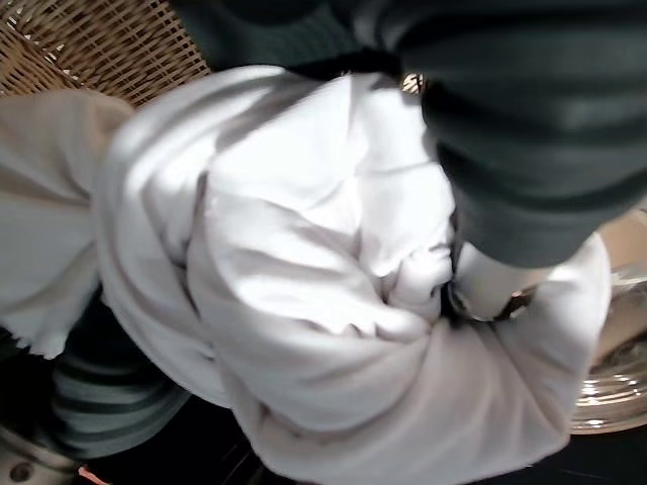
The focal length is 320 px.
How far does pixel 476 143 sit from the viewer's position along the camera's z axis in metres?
0.068

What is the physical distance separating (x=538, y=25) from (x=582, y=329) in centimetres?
7.9

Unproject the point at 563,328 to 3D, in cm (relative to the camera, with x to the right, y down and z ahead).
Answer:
(6.5, 1.9, 8.9)

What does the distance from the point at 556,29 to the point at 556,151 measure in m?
0.021

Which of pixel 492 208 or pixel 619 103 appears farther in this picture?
pixel 492 208

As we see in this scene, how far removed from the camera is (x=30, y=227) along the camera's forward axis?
0.102m

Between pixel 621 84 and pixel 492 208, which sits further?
pixel 492 208

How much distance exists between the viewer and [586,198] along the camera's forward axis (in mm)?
70

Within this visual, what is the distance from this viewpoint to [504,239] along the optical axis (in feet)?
0.271

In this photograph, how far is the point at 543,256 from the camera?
0.085m

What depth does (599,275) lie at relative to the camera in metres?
0.091

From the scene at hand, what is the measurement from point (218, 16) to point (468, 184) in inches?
2.98

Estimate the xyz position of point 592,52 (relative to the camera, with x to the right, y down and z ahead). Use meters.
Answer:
(0.039, -0.031, 0.047)

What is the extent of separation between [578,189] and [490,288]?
0.104 ft

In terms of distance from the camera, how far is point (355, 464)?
7.9 cm

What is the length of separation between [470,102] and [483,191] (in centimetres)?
2.3

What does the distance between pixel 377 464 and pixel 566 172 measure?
0.079 m

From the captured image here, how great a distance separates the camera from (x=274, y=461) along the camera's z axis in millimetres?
82

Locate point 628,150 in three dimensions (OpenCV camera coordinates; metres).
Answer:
(0.058, -0.022, 0.061)

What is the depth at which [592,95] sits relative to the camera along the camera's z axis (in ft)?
0.169
